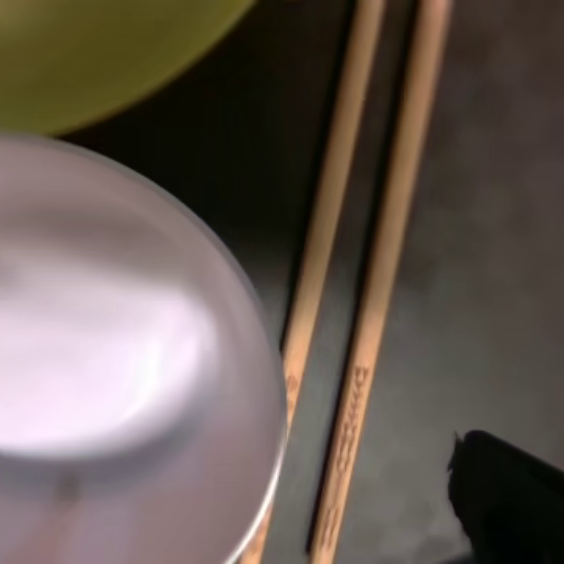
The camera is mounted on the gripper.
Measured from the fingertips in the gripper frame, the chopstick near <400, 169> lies 2.2 inches right, 1.5 inches up and 2.8 inches forward.
